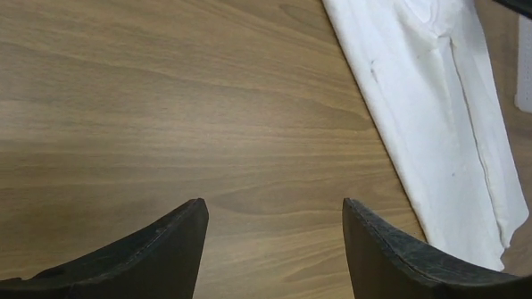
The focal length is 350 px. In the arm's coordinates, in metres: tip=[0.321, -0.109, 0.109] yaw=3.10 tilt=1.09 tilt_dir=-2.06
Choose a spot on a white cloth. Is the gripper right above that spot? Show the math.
White cloth: at (399, 4)
Spot straight below the gripper: (185, 197)
Error right in the picture ≈ 0.217 m
Error up in the picture ≈ 0.187 m
Picture right, in the arm's axes = (cos(yaw), sin(yaw)) = (cos(3.10), sin(3.10)) = (-0.999, 0.042)
Picture up, in the arm's axes = (-sin(yaw), cos(yaw)) = (-0.042, -0.999)
Move = error right × picture right + error up × picture up = 0.217 × (-0.999, 0.042) + 0.187 × (-0.042, -0.999) = (-0.225, -0.178) m
New position = tip + move = (0.321, -0.109) + (-0.225, -0.178) = (0.096, -0.287) m
Length of the move = √((-0.225)² + (-0.178)²) = 0.287 m
Lined up (within 0.02 m)? 0.287 ≥ 0.02, so no
